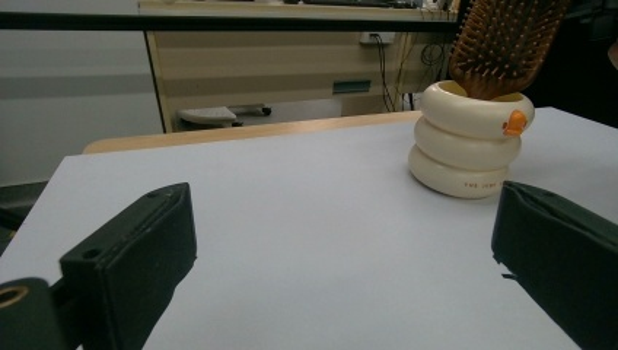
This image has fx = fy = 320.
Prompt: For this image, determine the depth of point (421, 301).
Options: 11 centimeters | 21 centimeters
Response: 21 centimeters

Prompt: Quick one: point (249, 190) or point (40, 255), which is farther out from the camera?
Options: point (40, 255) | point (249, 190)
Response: point (249, 190)

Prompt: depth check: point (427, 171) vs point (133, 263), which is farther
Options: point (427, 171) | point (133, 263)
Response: point (427, 171)

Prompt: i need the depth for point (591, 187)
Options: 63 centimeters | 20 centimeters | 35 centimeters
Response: 35 centimeters

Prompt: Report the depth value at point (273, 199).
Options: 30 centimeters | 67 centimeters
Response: 30 centimeters

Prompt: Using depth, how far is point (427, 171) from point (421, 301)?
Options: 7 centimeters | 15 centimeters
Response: 15 centimeters

